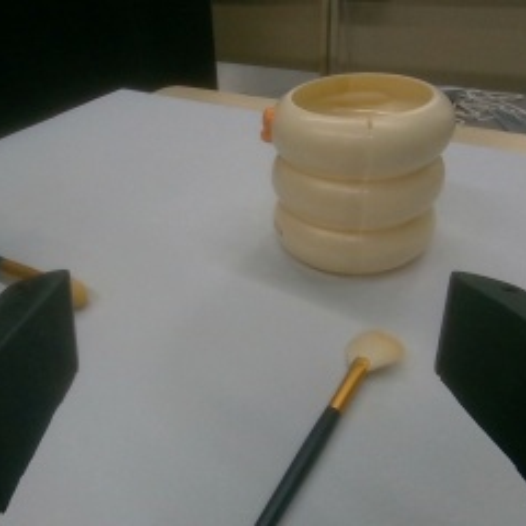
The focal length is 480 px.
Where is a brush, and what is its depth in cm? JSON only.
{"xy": [375, 347], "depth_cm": 24.2}
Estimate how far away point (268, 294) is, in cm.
29.4
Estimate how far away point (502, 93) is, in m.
1.540
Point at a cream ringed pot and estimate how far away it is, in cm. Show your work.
Position in the image: (362, 123)
Edges: (272, 126), (452, 126)
Size in pixels = 452 - 272 = 180 px
Real size ~ 9.5 cm
Distance = focal length * real size / size in pixels = 480 * 9.5 / 180 = 25.3 cm
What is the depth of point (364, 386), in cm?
23.2
